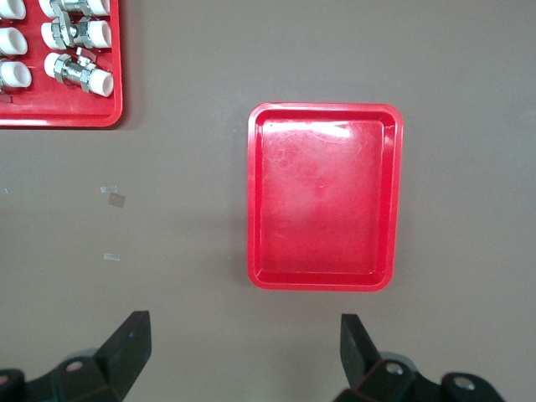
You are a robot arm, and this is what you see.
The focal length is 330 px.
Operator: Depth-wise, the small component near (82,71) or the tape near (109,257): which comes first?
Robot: The small component
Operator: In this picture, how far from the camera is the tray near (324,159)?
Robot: 584mm
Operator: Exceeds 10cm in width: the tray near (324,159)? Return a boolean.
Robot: True
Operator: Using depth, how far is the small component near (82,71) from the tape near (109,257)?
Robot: 336mm
